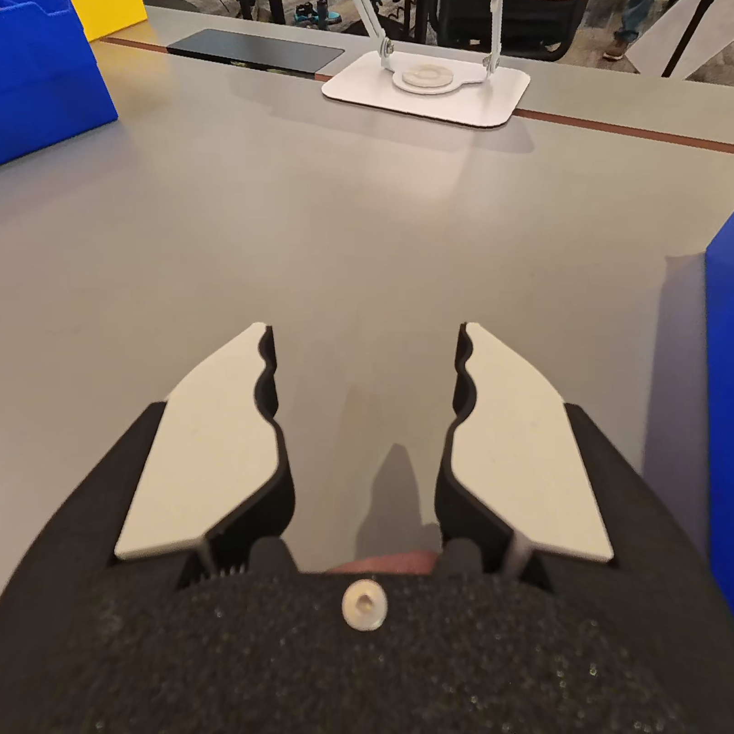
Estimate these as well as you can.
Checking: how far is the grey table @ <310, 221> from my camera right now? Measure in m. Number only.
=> 0.296
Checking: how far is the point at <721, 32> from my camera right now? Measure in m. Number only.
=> 1.487
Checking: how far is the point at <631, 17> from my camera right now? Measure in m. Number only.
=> 2.278
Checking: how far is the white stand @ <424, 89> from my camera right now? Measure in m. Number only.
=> 0.412
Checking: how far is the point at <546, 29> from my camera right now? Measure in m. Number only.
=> 1.202
